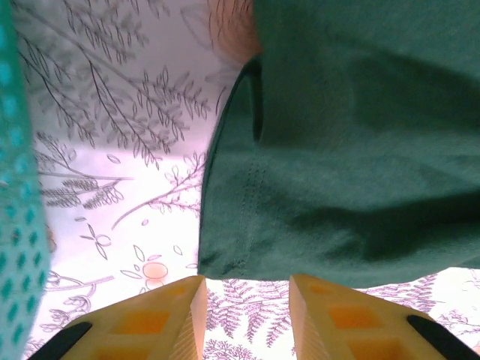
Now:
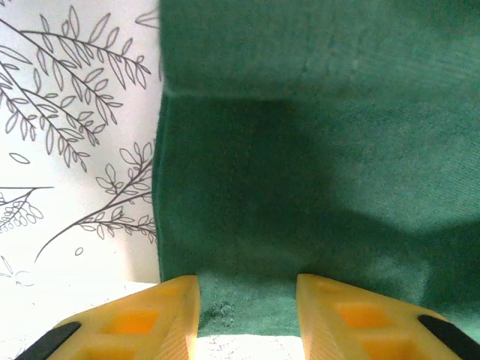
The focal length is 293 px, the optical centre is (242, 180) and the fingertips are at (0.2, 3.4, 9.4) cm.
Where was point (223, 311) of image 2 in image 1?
[240, 265]
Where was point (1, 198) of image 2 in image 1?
[95, 185]
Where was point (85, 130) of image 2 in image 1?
[162, 143]
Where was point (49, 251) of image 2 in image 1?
[123, 222]
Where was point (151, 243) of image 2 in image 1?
[196, 218]
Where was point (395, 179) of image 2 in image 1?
[355, 181]
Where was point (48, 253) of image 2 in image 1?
[122, 223]
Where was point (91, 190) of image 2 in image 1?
[160, 181]
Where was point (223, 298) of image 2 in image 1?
[241, 258]
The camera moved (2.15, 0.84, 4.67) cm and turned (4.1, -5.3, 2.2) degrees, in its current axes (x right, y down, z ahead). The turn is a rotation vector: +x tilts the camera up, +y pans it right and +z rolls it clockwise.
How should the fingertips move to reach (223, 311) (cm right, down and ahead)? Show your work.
Same point in image 1: (240, 265)
Lens distortion: small
Without the rotation = (240, 265) rotated by (-4.1, 5.3, -2.2) degrees = (271, 288)
Disparity in x = 271 - 223 = 48 px
Pixels from centre = 271 - 242 = 29 px
Depth = (focal length · move right - pixels from centre · move ahead) / disparity = (293 · 2.15 - 29 · 4.67) / 48 = (629.95 - 135.43) / 48 = 494.52 / 48 = 10.3 cm
Right of the camera = (x - centre x) · depth / focal length = (223 - 242) · 10.3 / 293 = -0.7 cm
Down from the camera = (y - centre y) · depth / focal length = (311 - 180) · 10.3 / 293 = 4.6 cm
Offset = (right, down, depth) - fingertips = (-0.7, 4.6, 10.3) - (0.2, 3.4, 9.4) = (-0.9, 1.2, 0.9) cm
Would the fingertips close on that exact spot? maybe
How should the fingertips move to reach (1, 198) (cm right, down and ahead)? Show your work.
Same point in image 1: (95, 185)
Lens distortion: small
Without the rotation = (95, 185) rotated by (-4.1, 5.3, -2.2) degrees = (128, 210)
Disparity in x = 128 - 1 = 127 px
Pixels from centre = 128 - 242 = -114 px
Depth = (focal length · move right - pixels from centre · move ahead) / disparity = (293 · 2.15 - (-114) · 4.67) / 127 = (629.95 - (-532.38)) / 127 = 1162.33 / 127 = 9.2 cm
Right of the camera = (x - centre x) · depth / focal length = (1 - 242) · 9.2 / 293 = -7.6 cm
Down from the camera = (y - centre y) · depth / focal length = (198 - 180) · 9.2 / 293 = 0.6 cm
Offset = (right, down, depth) - fingertips = (-7.6, 0.6, 9.2) - (0.2, 3.4, 9.4) = (-7.8, -2.8, -0.2) cm
Would the fingertips close on that exact spot? no
